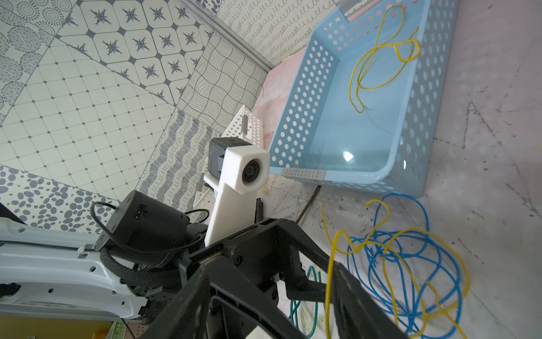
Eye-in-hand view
In the left-right direction, the blue basket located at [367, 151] is displaced from the claw by 13.6 cm to the right.
Along the gripper's pointing direction, the blue basket lies ahead of the fingertips by 18.3 cm.
